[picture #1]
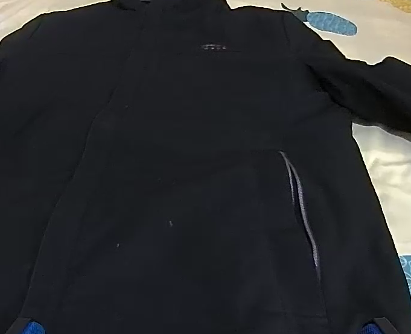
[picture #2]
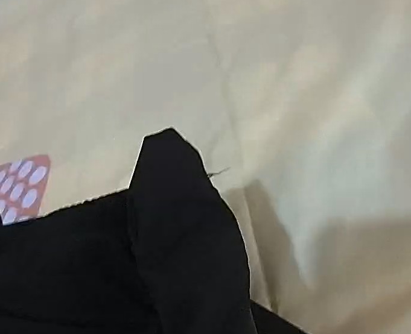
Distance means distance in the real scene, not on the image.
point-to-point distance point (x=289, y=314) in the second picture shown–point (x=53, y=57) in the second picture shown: 39 centimeters
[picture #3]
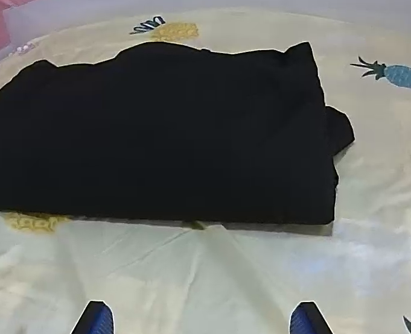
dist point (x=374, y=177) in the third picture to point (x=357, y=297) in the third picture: 18 centimeters
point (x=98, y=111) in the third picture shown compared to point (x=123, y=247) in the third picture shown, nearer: point (x=123, y=247) in the third picture shown
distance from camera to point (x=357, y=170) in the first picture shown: 34 centimeters
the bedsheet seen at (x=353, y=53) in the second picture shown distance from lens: 23 centimeters
